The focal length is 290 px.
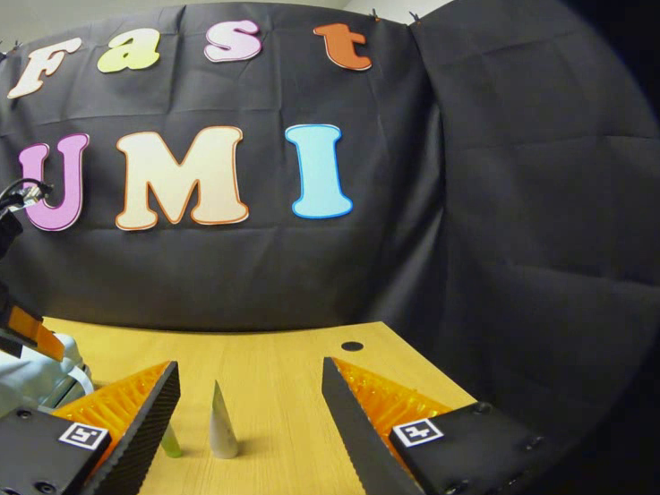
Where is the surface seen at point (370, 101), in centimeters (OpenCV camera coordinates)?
(16.7, -54.3, 85.0)

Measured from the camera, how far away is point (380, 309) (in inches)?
35.94

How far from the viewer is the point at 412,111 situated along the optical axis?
2.889ft

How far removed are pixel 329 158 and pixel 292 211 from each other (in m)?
0.212

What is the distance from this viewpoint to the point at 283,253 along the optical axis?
789 mm

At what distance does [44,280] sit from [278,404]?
0.830 m

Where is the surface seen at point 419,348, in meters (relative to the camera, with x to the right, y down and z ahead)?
(0.349, 0.411, 0.967)

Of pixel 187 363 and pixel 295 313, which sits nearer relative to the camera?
pixel 187 363

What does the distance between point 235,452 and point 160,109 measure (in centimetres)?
97.4

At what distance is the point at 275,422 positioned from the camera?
0.406m

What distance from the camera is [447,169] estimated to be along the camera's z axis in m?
0.924

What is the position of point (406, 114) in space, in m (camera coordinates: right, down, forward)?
(0.291, -0.503, 0.873)

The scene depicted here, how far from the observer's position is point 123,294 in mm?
660

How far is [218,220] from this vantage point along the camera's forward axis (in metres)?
0.728

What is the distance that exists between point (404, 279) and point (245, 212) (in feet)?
1.812

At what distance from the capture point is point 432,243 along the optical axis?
0.939 meters

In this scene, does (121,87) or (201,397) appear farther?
(121,87)

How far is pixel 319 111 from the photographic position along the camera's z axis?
80.6 centimetres

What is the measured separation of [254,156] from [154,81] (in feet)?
1.516

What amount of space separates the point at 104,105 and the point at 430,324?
54.81 inches

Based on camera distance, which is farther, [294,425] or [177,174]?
[177,174]
